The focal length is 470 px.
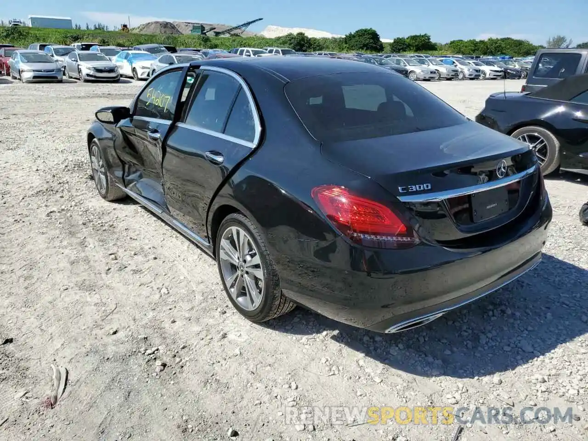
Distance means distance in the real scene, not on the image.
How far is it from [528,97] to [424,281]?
18.9 feet

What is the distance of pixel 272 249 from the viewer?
274cm

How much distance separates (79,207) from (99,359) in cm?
308

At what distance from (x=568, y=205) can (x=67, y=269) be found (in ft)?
18.0

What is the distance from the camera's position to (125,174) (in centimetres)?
493

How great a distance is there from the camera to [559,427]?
2.34 meters

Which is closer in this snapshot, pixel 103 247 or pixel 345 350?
pixel 345 350

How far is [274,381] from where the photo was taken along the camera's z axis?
2.69 meters

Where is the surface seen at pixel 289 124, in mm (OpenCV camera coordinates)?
(-26, -582, 2842)

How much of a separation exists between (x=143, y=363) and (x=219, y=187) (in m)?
1.21

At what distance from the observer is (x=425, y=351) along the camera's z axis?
2.93 meters

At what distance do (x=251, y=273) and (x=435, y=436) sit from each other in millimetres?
1423

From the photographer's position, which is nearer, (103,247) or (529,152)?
(529,152)

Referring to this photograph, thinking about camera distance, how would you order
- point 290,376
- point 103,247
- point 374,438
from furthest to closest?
point 103,247, point 290,376, point 374,438

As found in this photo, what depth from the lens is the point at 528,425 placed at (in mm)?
2367

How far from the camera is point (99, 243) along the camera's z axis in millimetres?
4523

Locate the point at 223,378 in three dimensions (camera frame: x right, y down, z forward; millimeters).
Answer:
(-406, 913, 2721)

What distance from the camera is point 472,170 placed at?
2.53 metres

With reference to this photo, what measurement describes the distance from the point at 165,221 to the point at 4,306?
4.88 ft

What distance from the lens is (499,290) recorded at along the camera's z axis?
358cm

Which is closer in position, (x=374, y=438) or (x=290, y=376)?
(x=374, y=438)

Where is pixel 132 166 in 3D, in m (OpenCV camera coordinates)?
(-1.62, -0.54, 4.73)

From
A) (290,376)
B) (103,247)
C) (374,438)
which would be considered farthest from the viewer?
(103,247)
